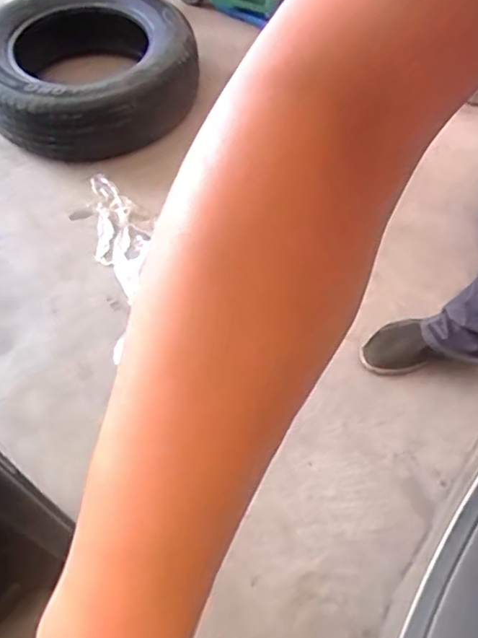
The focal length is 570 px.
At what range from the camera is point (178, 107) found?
147.3 centimetres

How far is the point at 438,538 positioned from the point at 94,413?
650 millimetres

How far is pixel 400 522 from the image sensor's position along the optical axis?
994 mm

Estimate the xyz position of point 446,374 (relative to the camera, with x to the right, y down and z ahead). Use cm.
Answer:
(41.4, 11.1, 111.8)

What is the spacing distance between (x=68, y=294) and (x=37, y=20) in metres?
0.793

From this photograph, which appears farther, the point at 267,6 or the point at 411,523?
the point at 267,6

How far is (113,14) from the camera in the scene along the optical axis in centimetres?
166.9

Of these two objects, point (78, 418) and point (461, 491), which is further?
point (78, 418)

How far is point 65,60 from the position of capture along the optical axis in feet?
5.190

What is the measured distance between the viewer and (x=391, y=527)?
99.2 centimetres

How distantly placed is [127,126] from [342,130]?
4.174 feet

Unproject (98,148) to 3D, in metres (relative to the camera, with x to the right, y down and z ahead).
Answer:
(-0.340, -0.415, 1.413)

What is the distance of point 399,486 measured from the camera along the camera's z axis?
1.028 meters

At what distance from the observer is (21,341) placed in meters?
1.230

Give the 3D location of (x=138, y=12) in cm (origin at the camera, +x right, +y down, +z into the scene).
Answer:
(-27.7, -84.7, 159.6)

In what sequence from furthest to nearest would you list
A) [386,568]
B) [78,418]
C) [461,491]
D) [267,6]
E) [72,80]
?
1. [267,6]
2. [72,80]
3. [78,418]
4. [386,568]
5. [461,491]

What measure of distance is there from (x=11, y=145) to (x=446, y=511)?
1338 millimetres

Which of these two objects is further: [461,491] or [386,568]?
[386,568]

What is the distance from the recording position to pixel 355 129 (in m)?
0.213

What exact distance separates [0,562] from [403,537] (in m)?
0.637

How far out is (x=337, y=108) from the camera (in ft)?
0.691

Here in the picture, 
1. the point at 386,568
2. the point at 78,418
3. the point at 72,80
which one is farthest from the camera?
the point at 72,80

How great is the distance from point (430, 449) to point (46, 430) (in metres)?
0.720
